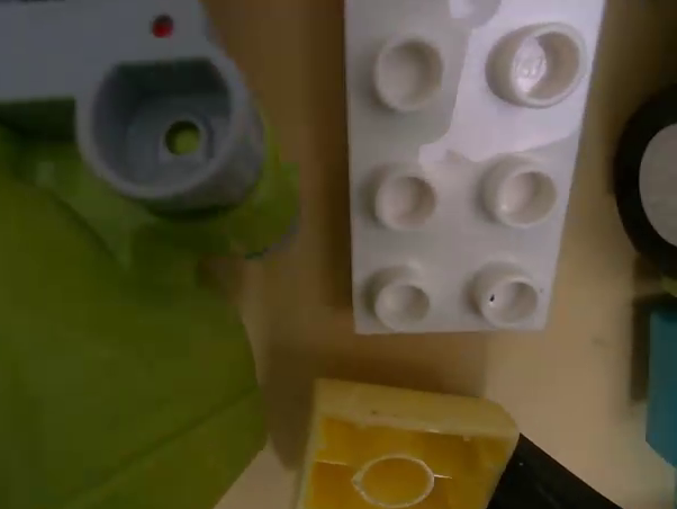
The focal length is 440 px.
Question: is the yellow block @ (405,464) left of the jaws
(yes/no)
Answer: no

